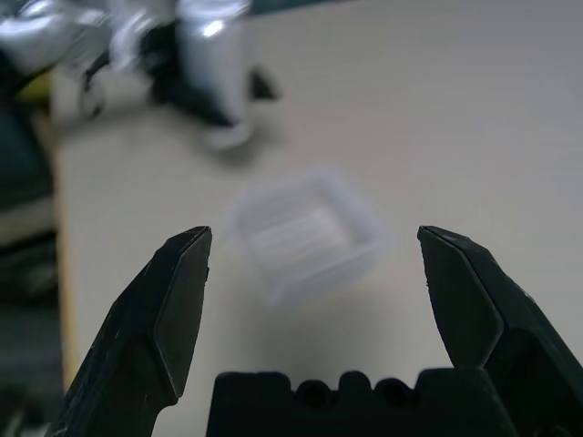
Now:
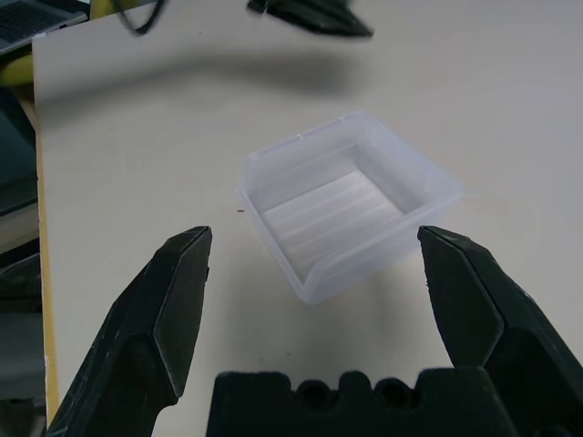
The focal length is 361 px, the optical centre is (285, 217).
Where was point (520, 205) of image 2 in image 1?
hidden
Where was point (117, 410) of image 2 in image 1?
on the gripper
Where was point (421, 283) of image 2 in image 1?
[365, 300]
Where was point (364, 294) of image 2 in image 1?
[322, 306]
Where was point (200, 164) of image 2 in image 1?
[198, 193]
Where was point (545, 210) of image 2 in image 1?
hidden
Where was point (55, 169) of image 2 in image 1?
[73, 189]
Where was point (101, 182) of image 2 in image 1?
[114, 203]
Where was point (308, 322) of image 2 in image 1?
[278, 325]
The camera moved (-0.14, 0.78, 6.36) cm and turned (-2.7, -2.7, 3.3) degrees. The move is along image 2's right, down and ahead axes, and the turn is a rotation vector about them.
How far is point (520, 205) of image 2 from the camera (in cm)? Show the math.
In image 1: hidden, so can't triangulate
Estimated depth ≈ 22.5 cm
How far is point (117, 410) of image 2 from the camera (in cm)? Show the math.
In image 1: it moves with the camera, so can't triangulate
Estimated depth ≈ 6.6 cm
